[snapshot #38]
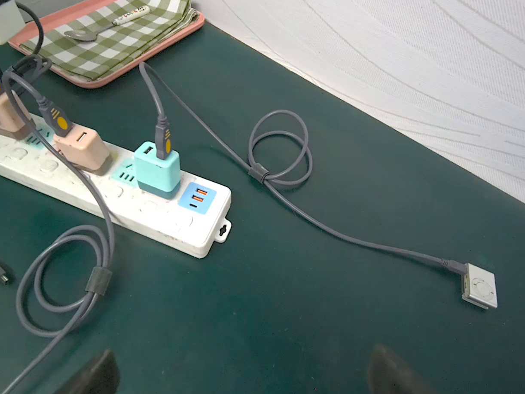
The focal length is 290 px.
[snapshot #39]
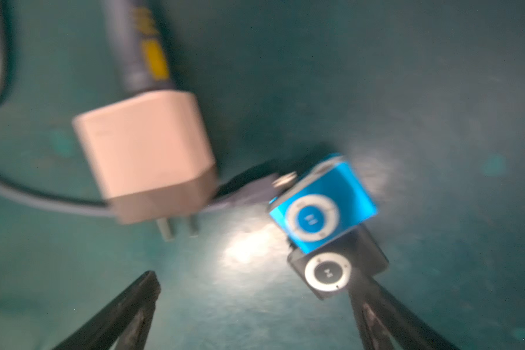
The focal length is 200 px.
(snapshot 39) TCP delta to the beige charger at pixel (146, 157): 42 mm to the left, 58 mm up and 8 mm forward
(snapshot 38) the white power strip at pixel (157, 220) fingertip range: 233 mm
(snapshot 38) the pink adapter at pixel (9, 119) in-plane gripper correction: 247 mm to the left and 26 mm up
